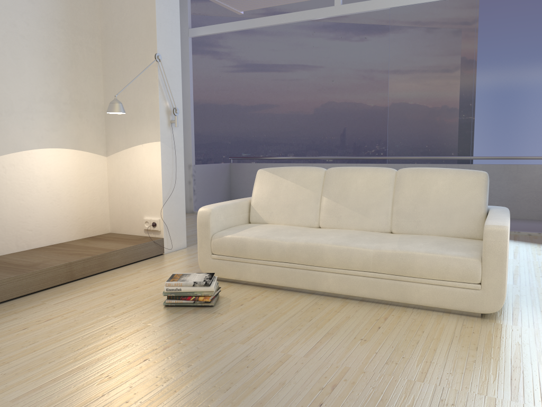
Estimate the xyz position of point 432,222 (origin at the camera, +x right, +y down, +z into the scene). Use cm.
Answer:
(115, 14, 335)

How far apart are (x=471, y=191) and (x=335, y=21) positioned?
941 centimetres

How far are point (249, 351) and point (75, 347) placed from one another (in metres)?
0.90

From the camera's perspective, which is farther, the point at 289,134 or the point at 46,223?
the point at 289,134

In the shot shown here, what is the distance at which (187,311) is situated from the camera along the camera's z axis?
2.93m

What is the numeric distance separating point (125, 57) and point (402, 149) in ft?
11.4

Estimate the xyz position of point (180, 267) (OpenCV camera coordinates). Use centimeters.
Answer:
(-78, 55, 405)

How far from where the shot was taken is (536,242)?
495cm

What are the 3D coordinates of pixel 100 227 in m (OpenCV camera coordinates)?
(-1.73, 0.24, 4.75)

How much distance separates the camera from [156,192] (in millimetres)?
4526

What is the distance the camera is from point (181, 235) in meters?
4.78

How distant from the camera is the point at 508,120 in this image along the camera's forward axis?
5.38 m

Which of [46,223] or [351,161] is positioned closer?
[46,223]

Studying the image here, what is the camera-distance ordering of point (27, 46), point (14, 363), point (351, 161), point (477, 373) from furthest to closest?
1. point (351, 161)
2. point (27, 46)
3. point (14, 363)
4. point (477, 373)

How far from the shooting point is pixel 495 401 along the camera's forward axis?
1.86 meters

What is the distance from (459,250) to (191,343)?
5.51 ft

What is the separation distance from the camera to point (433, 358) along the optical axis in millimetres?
2246

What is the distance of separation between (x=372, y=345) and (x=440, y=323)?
550 mm

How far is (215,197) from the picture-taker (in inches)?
318

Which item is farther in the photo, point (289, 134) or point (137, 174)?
point (289, 134)

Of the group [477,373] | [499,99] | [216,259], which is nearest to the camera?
[477,373]

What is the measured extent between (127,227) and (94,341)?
237 centimetres

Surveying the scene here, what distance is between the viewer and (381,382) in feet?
6.63
